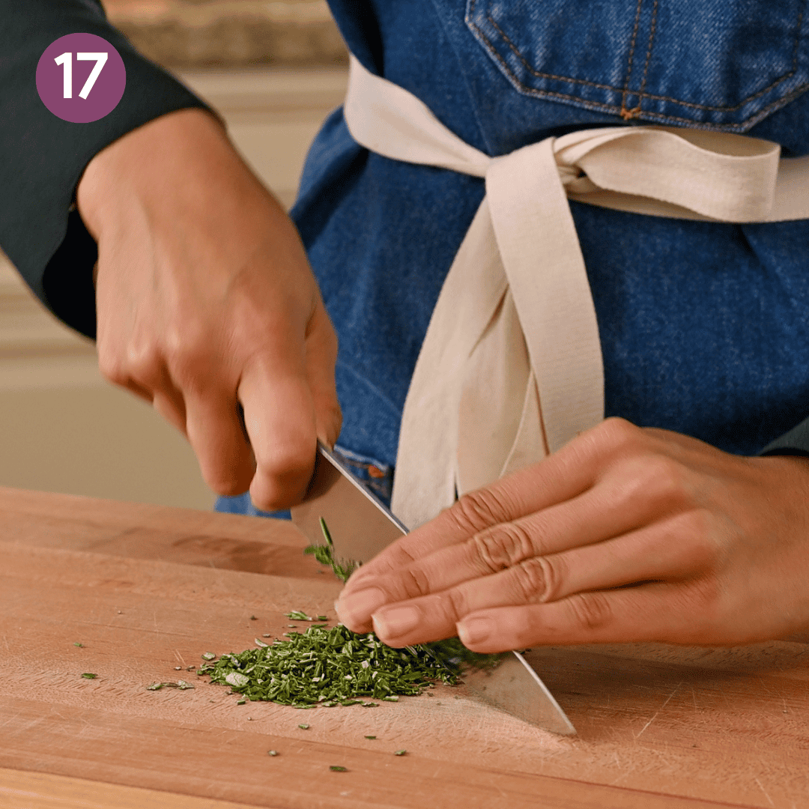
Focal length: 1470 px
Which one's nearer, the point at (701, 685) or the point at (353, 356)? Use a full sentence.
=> Of the point at (701, 685) and the point at (353, 356), the lower depth value goes to the point at (701, 685).
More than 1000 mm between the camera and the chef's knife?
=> no
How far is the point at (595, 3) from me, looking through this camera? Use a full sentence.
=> The distance between the lens and the point at (595, 3) is 703 mm.
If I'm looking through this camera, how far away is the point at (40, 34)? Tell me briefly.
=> The point at (40, 34) is at a depth of 710 mm.
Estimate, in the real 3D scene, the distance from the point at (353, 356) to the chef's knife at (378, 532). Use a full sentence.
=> The Euclidean distance from the point at (353, 356) to the chef's knife at (378, 532) measures 177 mm.
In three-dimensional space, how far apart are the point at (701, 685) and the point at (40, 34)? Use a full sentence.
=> The distance separating the point at (701, 685) and the point at (40, 34) is roughly 435 mm.
